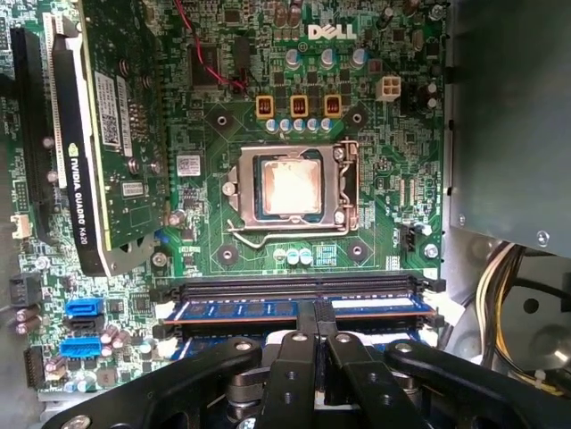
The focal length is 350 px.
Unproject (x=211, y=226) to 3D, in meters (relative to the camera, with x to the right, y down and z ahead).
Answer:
(-0.042, 0.005, 0.202)

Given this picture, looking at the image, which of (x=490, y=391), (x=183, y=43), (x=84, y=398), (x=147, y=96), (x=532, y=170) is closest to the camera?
(x=490, y=391)

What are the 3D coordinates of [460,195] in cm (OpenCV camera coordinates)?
(10.0, -1.3, 20.1)

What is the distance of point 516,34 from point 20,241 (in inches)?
10.72

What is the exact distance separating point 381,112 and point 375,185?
41mm

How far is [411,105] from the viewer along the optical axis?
0.643 feet

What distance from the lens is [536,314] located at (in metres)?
0.23

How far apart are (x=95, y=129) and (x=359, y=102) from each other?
0.13m

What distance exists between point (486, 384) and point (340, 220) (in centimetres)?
12.3

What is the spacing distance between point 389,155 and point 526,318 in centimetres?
14.1

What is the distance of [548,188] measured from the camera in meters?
0.14

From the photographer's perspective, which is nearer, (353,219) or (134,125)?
(134,125)

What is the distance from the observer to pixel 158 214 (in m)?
0.18

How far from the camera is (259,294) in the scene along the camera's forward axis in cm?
20.1

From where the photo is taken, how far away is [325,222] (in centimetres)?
19.9

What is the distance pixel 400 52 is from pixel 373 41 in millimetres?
16

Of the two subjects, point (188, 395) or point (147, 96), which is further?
point (147, 96)

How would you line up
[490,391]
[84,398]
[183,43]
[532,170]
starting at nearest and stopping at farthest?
[490,391] < [532,170] < [183,43] < [84,398]

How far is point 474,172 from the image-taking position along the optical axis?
0.19m

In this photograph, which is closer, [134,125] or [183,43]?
[134,125]

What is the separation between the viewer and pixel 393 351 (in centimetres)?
10.9

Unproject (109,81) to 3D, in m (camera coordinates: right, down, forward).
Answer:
(-0.067, -0.052, 0.133)

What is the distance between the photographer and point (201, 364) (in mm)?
101
